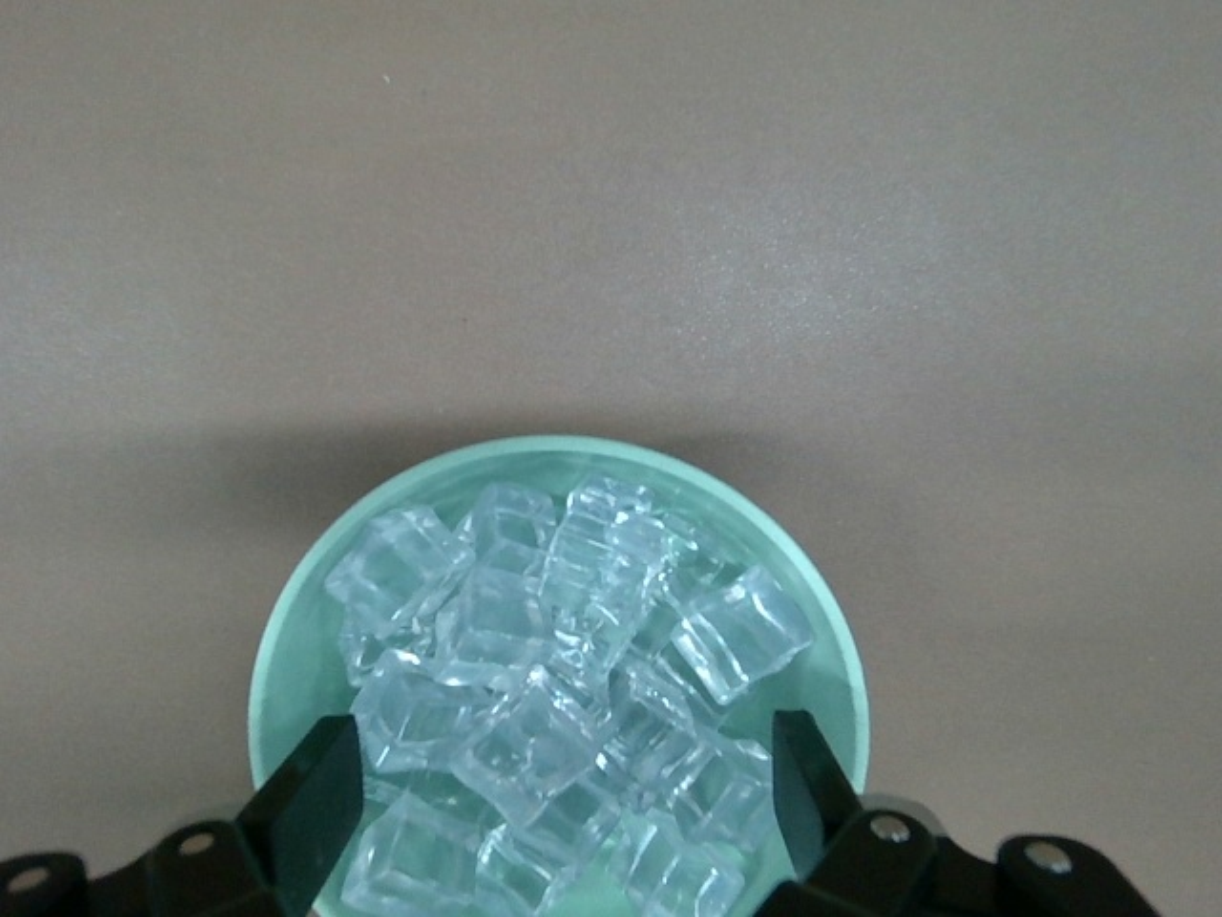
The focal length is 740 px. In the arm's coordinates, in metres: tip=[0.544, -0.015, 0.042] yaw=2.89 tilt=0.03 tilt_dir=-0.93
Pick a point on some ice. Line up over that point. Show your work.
Ice: pixel (566, 705)
Going straight down, the gripper lands at: (570, 706)
Offset right in the picture ≈ -0.001 m
Offset up in the picture ≈ 0.001 m
Picture right, in the arm's axes = (cos(yaw), sin(yaw)) = (cos(2.89), sin(2.89)) = (-0.969, 0.249)
Picture up, in the arm's axes = (-sin(yaw), cos(yaw)) = (-0.249, -0.969)
Move = offset right * picture right + offset up * picture up = -0.001 * (-0.969, 0.249) + 0.001 * (-0.249, -0.969) = (0.001, -0.001) m
New position = tip + move = (0.544, -0.015) + (0.001, -0.001) = (0.545, -0.016) m
Distance to move = sqrt(0.001^2 + (-0.001)^2) = 0.001 m
Lined up before moving (within 0.02 m)? 0.001 < 0.02, so yes
